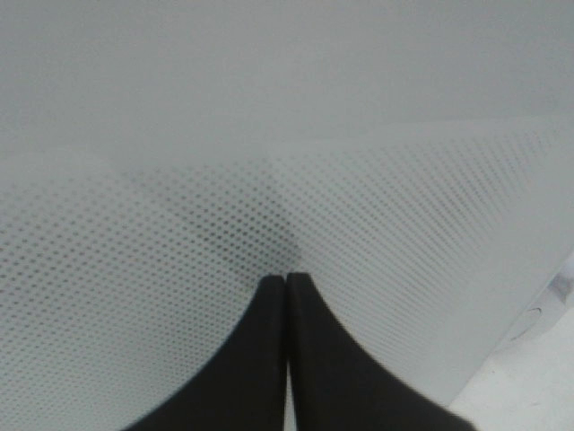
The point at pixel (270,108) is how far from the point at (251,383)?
70 mm
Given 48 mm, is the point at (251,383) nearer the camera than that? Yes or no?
no
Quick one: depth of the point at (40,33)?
94 mm
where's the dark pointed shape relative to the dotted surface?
The dark pointed shape is in front of the lower part of the dotted surface.
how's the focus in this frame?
soft and blurry
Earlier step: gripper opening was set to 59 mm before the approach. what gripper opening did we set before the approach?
The gripper opening was set to 59 mm.
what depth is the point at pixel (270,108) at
117 mm
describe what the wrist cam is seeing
A pale grey surface with a dotted pattern fills most of the view, with a dark pointed shape at the bottom and a lighter area at the lower right.
